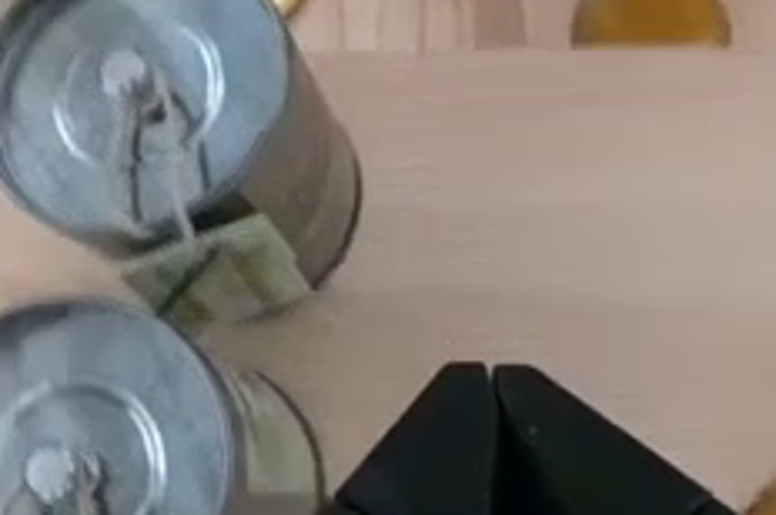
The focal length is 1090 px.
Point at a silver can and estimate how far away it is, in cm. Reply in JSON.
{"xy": [162, 135], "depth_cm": 24.6}
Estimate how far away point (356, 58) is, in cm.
34.6
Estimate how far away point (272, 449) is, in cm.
26.3
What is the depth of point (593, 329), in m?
0.311
